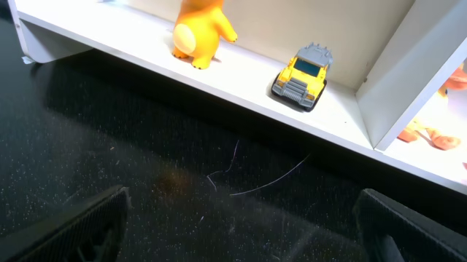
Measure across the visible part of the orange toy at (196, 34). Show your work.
Physical span ~ 8.6 cm
Edge pixels: (173, 34), (236, 34)
Span in the image = 236 - 173 = 63 px
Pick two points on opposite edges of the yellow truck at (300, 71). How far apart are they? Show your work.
Physical span ~ 5.4 cm
Edge pixels: (287, 65), (325, 84)
Span in the image = sqrt((325 - 287)**2 + (84 - 65)**2) = 42 px
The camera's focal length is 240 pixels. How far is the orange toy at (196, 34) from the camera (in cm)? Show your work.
Distance = focal length * physical span / span in the image = 240 * 8.6 / 63 = 32.8 cm
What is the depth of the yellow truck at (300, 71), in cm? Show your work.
Distance = focal length * physical span / span in the image = 240 * 5.4 / 42 = 30.9 cm
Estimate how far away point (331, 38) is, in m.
0.402
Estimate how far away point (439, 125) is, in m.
0.338
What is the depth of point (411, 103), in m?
0.250
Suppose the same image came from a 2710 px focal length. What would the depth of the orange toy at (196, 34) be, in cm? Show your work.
Distance = focal length * physical span / span in the image = 2710 * 8.6 / 63 = 369.9 cm
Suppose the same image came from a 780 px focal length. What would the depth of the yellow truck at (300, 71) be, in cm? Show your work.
Distance = focal length * physical span / span in the image = 780 * 5.4 / 42 = 100.3 cm
